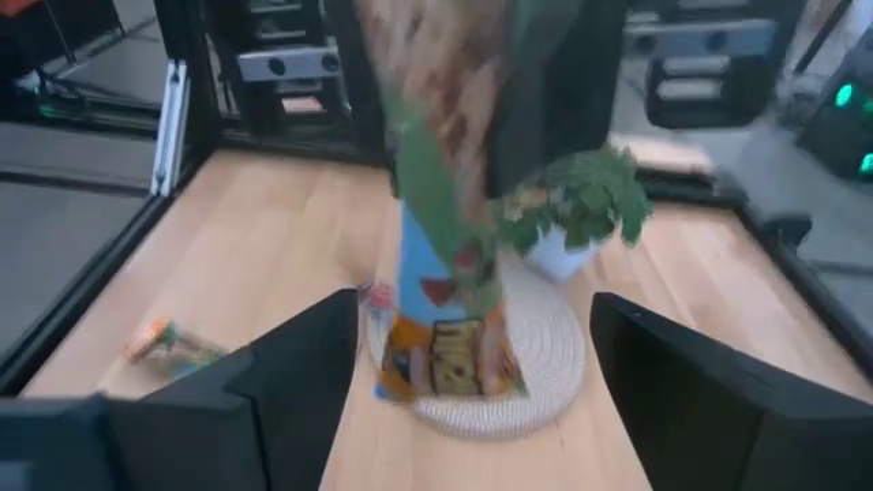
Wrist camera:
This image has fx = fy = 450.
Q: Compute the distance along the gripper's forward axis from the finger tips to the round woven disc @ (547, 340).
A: approx. 24.8 centimetres
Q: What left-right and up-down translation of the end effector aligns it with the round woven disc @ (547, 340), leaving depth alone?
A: right: 9.0 centimetres and down: 16.4 centimetres
